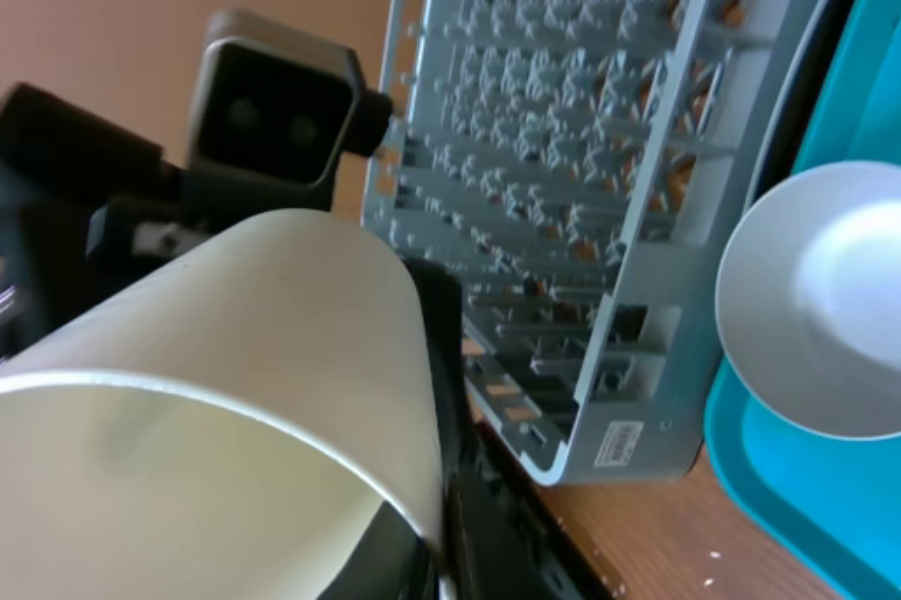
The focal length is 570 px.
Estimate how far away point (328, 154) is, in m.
0.18
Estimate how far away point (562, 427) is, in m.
0.40
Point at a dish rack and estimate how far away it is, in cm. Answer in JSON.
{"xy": [558, 177], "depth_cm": 48.1}
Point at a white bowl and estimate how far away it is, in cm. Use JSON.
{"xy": [861, 277], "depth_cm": 27.7}
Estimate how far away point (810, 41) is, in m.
0.28
